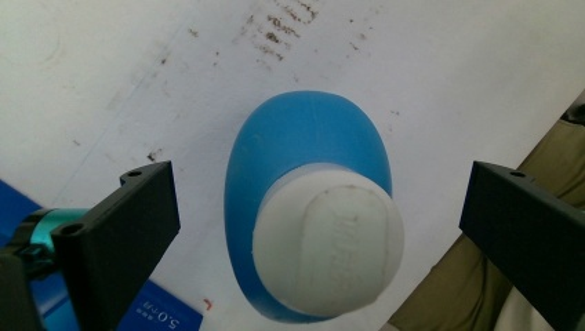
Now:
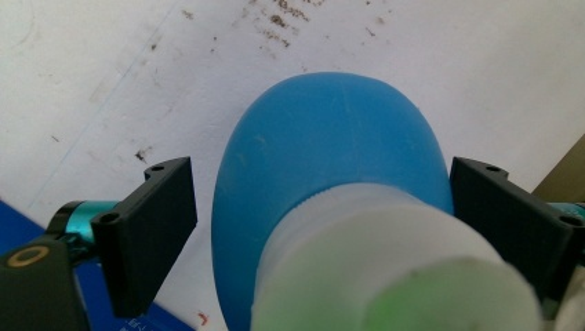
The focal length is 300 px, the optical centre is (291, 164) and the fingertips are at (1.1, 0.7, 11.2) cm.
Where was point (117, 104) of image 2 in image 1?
[132, 111]
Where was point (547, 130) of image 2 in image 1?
[515, 130]
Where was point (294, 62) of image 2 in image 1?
[287, 73]
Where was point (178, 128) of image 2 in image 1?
[185, 133]
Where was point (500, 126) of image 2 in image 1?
[472, 127]
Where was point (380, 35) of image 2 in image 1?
[362, 48]
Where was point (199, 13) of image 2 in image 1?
[203, 31]
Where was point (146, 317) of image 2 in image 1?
[158, 300]
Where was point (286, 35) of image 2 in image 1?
[280, 49]
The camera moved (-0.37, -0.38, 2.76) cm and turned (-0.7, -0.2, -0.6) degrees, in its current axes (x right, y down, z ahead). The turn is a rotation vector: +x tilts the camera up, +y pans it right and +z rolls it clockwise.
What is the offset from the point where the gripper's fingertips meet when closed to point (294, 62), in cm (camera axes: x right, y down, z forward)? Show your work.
Same point in image 1: (287, 73)
Lens distortion: small
Corrected for the turn = (287, 73) rotated by (0.7, 0.2, 0.6) degrees = (289, 69)
Parallax in y = 69 - 62 = 7 px, too small to triangulate
Depth by eye ~ 21.0 cm
Right of the camera = (x - centre x) * depth / focal length = (294 - 291) * 21.0 / 300 = 0.2 cm
Down from the camera = (y - centre y) * depth / focal length = (62 - 164) * 21.0 / 300 = -7.1 cm
Offset = (right, down, depth) - fingertips = (0.2, -7.1, 21.0) - (1.1, 0.7, 11.2) = (-0.9, -7.8, 9.8) cm
If I closed now, would that point be between the fingertips? no
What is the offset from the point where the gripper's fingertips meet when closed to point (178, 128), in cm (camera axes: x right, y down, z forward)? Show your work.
Same point in image 1: (185, 133)
Lens distortion: small
Corrected for the turn = (185, 133) rotated by (0.7, 0.2, 0.6) degrees = (186, 128)
Parallax in x = 186 - 178 = 8 px, too small to triangulate
Depth by eye ~ 21.2 cm
Right of the camera = (x - centre x) * depth / focal length = (178 - 291) * 21.2 / 300 = -8.0 cm
Down from the camera = (y - centre y) * depth / focal length = (128 - 164) * 21.2 / 300 = -2.5 cm
Offset = (right, down, depth) - fingertips = (-8.0, -2.5, 21.2) - (1.1, 0.7, 11.2) = (-9.1, -3.2, 10.0) cm
If I closed now, would that point be between the fingertips? no
